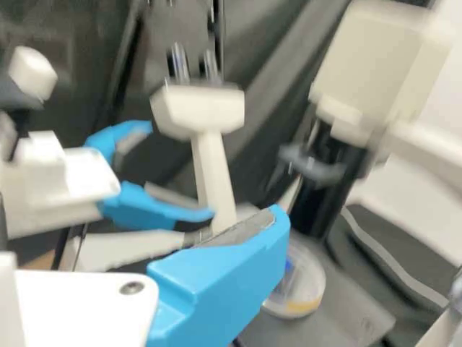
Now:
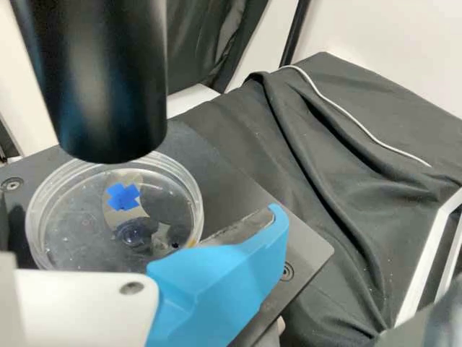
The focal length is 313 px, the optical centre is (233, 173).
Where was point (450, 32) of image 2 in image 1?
out of view
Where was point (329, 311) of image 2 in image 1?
out of view
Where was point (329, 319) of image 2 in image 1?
out of view
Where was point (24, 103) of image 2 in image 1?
[225, 206]
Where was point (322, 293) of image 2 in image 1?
out of view
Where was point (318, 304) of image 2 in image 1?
out of view
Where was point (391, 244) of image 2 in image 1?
out of view
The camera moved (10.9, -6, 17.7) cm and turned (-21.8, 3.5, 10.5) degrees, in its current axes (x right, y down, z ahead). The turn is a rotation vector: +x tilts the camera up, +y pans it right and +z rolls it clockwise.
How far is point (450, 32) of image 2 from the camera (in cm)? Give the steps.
Match in image 1: out of view, so can't triangulate
Depth by eye: about 68.6 cm
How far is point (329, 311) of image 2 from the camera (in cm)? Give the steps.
Match in image 1: out of view, so can't triangulate
Depth by eye: about 35.9 cm
